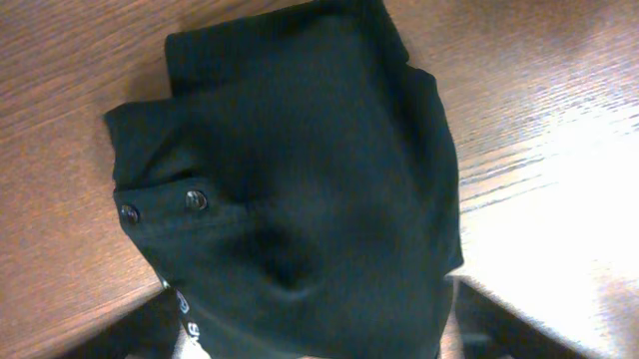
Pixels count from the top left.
[request] Is the black fabric at pixel <298, 129> to the gripper's left or to its right? Tell me briefly.
[reply] Easy: left.
[request] Homework: given the wrist camera view, must the robot's hand move up or down to point directly at the black fabric at pixel <298, 129>? Answer in a sentence.
[reply] Nudge it up.
